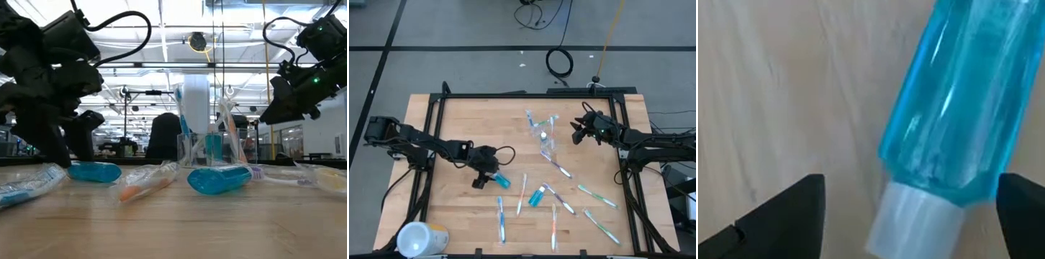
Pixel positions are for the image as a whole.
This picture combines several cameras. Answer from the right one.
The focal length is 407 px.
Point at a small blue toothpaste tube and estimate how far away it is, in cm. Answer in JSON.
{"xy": [969, 94], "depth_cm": 11.4}
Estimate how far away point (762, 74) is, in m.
0.14
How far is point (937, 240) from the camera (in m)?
0.11
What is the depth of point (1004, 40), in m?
0.12
